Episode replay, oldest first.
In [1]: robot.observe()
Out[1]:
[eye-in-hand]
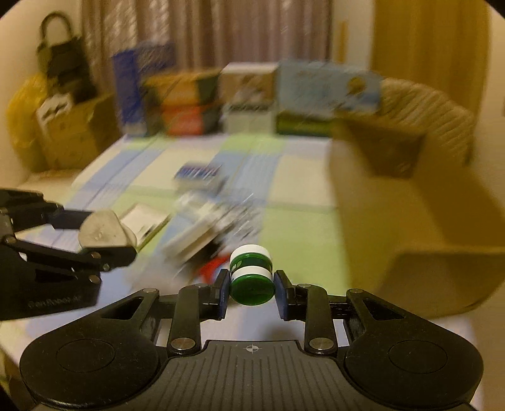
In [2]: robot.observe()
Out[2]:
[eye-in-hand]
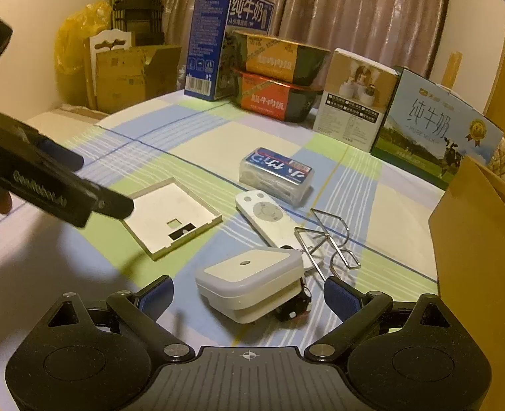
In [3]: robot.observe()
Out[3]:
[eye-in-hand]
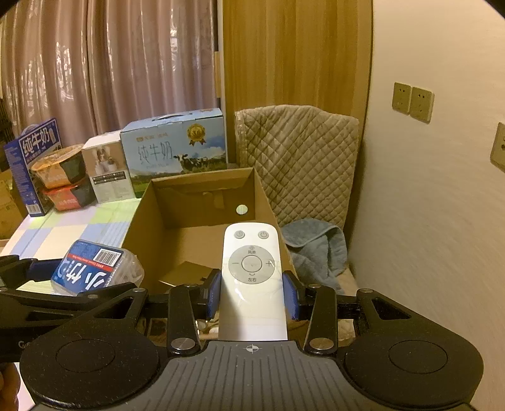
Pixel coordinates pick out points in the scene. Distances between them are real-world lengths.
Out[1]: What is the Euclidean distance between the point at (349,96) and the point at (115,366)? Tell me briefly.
Somewhere around 62.7 centimetres.

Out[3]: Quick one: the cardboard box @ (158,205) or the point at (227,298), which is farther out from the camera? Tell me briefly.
It would be the cardboard box @ (158,205).

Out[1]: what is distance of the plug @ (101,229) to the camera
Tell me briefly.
Looks like 16.0 centimetres.

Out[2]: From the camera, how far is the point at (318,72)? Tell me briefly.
Estimated at 43.6 centimetres.

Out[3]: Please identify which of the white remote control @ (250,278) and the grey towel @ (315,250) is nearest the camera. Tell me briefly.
Going with the white remote control.

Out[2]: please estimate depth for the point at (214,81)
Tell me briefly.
It's roughly 49.5 centimetres from the lens.

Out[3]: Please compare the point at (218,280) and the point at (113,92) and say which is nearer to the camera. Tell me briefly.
The point at (218,280), I think.

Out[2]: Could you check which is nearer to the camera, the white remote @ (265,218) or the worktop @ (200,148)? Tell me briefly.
The white remote is nearer.

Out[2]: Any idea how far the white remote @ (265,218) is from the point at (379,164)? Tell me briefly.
Best guess: 31.5 centimetres.

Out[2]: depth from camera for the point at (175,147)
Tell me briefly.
Depth: 35.0 centimetres.

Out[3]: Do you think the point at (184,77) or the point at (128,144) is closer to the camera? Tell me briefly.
The nearer one is the point at (128,144).

